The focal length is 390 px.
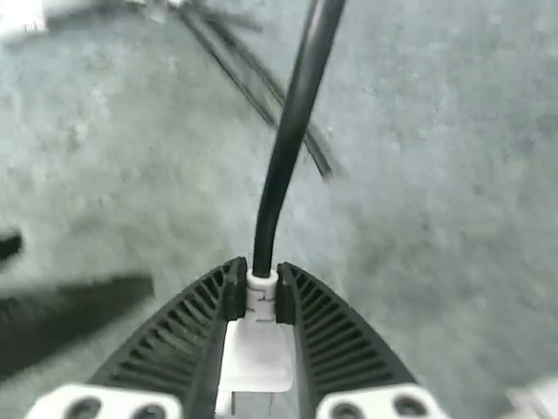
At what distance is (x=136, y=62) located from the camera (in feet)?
0.723

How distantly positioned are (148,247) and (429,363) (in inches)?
5.47

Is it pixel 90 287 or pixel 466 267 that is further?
pixel 90 287

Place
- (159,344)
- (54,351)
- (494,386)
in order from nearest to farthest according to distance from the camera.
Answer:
1. (159,344)
2. (494,386)
3. (54,351)

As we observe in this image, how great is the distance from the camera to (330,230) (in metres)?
0.186

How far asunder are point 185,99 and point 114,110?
0.130 feet

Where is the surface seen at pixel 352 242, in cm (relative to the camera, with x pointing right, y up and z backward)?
(3.6, -1.7, -18.3)

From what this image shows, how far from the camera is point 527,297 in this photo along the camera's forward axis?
0.555 ft

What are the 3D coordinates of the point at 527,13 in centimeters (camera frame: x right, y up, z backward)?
(12.5, 9.4, -19.5)

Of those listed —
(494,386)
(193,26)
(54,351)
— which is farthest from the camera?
(193,26)

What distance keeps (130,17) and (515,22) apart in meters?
0.205

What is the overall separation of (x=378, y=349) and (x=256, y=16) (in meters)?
0.188

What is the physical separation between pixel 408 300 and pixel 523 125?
0.098 metres

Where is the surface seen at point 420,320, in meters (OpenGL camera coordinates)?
(0.063, -0.050, -0.173)

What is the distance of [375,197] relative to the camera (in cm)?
18.6

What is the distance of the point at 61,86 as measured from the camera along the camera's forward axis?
0.224 metres

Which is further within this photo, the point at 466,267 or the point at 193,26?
the point at 193,26

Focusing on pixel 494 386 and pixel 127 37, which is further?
pixel 127 37

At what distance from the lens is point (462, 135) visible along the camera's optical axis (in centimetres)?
18.7

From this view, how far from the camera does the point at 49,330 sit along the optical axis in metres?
0.195

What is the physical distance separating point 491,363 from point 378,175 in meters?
0.093

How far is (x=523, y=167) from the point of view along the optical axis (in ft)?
0.593

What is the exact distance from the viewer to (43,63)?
22.9 centimetres
